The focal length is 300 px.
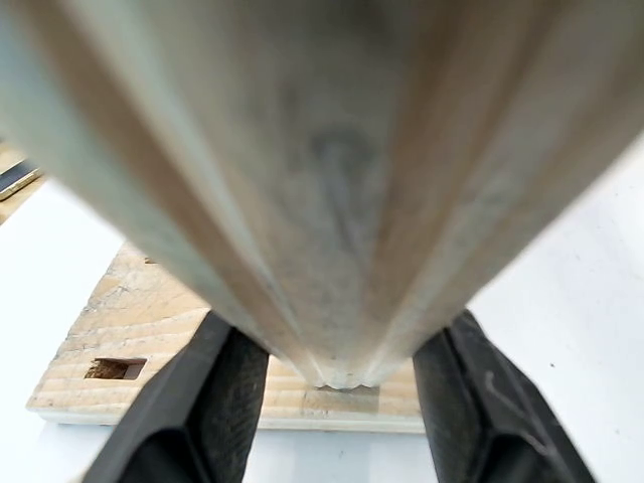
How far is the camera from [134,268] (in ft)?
0.636

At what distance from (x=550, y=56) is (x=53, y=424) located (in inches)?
9.77

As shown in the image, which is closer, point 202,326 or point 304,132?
point 304,132

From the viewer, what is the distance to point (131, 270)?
0.193m

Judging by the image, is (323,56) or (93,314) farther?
(93,314)

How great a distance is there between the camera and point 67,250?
263 millimetres

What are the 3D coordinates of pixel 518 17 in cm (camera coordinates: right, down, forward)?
(1.9, -2.6, 3.1)

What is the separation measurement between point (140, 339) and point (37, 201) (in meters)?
0.278

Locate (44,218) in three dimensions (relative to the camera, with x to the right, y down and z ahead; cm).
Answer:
(-27.8, -4.5, 29.4)

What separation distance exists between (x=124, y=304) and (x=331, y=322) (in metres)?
0.162

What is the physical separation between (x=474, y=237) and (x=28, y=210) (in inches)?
16.52

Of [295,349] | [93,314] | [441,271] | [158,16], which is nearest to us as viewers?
[158,16]

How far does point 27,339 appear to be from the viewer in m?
0.208

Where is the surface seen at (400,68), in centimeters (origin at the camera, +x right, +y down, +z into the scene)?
(0.7, -2.1, 3.3)

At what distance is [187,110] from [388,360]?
2.69 inches

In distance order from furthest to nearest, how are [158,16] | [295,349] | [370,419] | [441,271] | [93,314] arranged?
[93,314] > [370,419] > [295,349] > [441,271] > [158,16]

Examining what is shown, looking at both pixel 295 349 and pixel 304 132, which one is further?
pixel 295 349

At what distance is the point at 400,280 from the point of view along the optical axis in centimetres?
5.5

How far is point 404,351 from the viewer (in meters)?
0.076

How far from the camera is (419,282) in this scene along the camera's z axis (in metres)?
0.056

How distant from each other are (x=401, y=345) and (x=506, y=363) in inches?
0.85

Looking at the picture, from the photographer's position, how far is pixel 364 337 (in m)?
0.068

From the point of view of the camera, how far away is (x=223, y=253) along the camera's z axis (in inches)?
2.03
